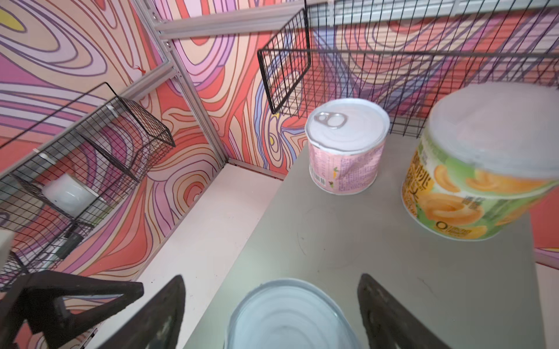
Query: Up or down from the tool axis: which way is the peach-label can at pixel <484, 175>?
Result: Up
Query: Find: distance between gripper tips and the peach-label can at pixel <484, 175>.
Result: 138 mm
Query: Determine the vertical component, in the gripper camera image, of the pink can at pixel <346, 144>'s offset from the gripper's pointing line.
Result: Up by 31 mm
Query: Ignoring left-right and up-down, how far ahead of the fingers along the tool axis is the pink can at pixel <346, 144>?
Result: 103 mm
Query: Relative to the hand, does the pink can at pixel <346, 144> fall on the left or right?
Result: Right
